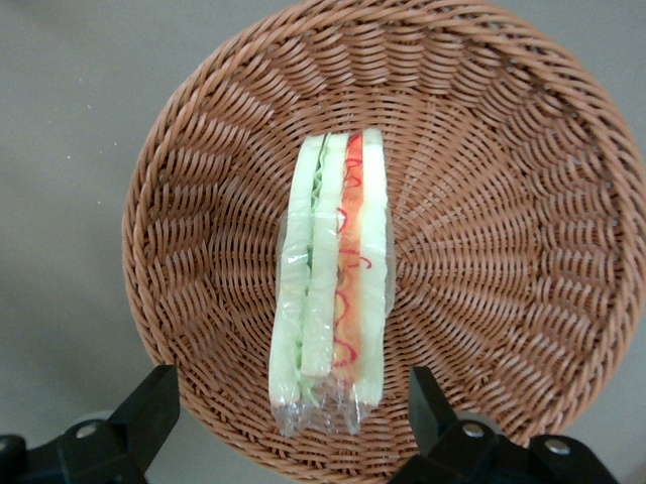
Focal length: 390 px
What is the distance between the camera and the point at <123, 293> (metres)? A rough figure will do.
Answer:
0.29 m.
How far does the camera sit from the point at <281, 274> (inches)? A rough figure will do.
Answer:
7 in.
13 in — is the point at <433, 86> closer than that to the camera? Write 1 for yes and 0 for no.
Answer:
1
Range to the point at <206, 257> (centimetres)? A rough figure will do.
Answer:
27 cm.
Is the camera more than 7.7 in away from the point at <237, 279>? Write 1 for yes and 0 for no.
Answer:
1
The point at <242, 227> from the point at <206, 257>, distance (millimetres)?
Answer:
33 mm.
